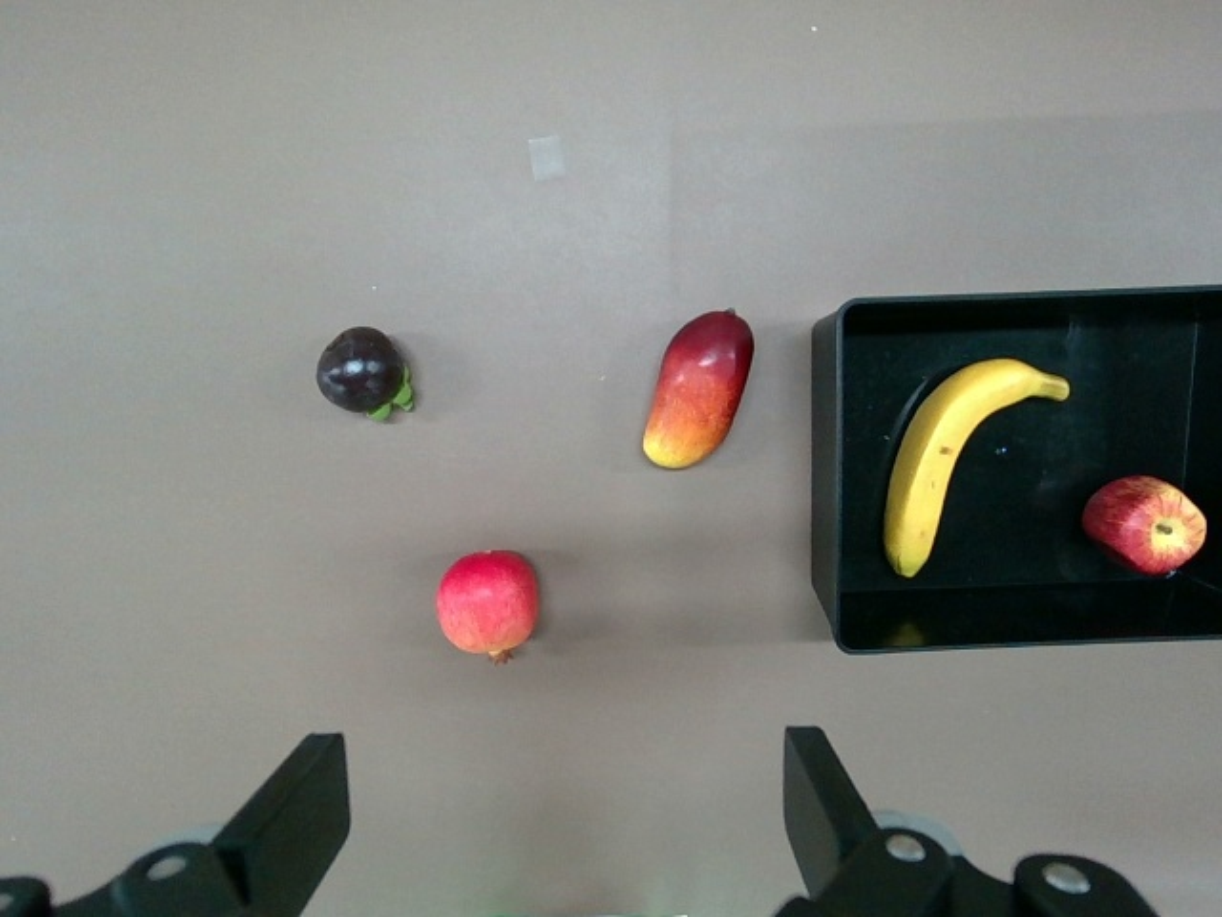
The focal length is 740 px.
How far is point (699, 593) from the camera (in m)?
0.604
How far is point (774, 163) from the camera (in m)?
0.546
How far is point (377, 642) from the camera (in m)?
0.611
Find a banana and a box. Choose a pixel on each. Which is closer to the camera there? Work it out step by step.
Banana: pixel (986, 386), depth ≈ 54.2 cm
Box: pixel (1012, 577), depth ≈ 60.3 cm
Compare the depths: 54.2 < 60.3
Answer: banana
